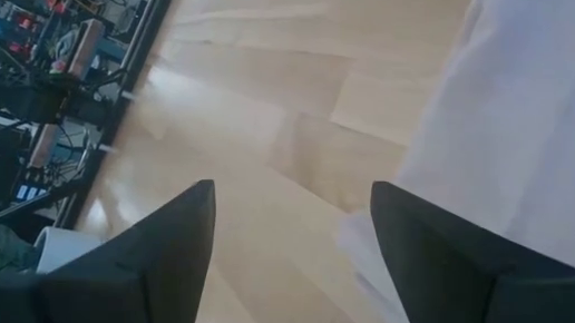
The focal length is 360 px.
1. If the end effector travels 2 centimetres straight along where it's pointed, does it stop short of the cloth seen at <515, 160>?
yes
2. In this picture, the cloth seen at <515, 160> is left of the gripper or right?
Should be right.
